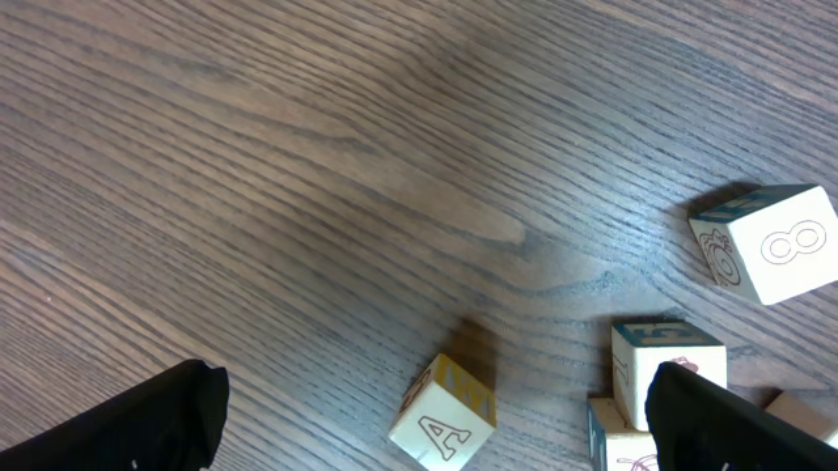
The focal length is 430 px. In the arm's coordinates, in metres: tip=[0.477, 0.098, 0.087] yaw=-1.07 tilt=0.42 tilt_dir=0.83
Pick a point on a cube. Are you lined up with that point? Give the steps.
Cube: at (769, 246)
Spot straight below the gripper: (449, 301)
Error right in the picture ≈ 0.107 m
Error up in the picture ≈ 0.028 m
Picture right, in the arm's axes = (cos(yaw), sin(yaw)) = (cos(-1.07), sin(-1.07)) = (0.480, -0.877)
Picture up, in the arm's axes = (-sin(yaw), cos(yaw)) = (0.877, 0.480)
Move = error right · picture right + error up · picture up = 0.107 · (0.480, -0.877) + 0.028 · (0.877, 0.480) = (0.076, -0.080) m
Goal = tip + move = (0.477, 0.098) + (0.076, -0.080) = (0.553, 0.018) m
Length of the move = √(0.076² + (-0.080)²) = 0.110 m
Lined up (within 0.02 m)? 0.110 ≥ 0.02, so no
